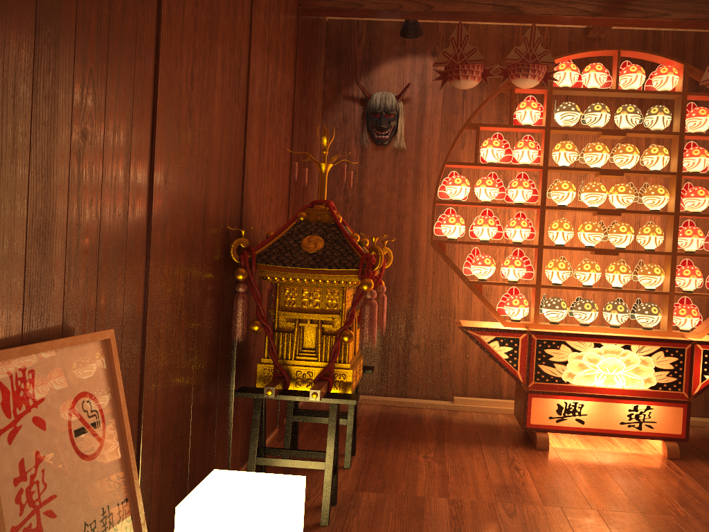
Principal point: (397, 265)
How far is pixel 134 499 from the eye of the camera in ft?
4.52

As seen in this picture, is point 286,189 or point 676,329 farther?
point 676,329

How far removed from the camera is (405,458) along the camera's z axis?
2.99m

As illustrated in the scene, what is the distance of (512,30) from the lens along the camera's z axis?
4.02 m

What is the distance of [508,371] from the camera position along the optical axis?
3310 millimetres

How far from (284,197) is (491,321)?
1.42 m

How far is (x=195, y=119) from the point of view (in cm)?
197

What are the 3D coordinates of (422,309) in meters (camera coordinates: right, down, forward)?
(0.16, 0.29, 4.08)

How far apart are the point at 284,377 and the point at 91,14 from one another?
4.72 ft

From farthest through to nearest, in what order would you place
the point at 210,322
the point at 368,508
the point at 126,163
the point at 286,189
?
the point at 286,189 > the point at 368,508 > the point at 210,322 > the point at 126,163

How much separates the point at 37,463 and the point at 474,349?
317cm

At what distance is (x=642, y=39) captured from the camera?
13.0ft

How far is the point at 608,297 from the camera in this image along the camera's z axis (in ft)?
13.2

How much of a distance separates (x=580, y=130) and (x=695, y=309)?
1178 millimetres

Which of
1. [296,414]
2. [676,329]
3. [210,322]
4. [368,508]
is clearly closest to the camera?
[210,322]

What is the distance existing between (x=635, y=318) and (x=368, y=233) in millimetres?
1743

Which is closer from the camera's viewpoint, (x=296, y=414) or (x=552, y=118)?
(x=296, y=414)

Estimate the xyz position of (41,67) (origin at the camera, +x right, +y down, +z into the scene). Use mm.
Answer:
(-696, -388, 1197)

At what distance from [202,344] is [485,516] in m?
1.25

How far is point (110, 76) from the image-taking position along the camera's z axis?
145cm

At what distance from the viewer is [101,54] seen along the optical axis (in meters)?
1.41

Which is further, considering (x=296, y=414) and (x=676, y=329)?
(x=676, y=329)

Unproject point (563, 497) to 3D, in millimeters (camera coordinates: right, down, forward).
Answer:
(706, 982, 2604)
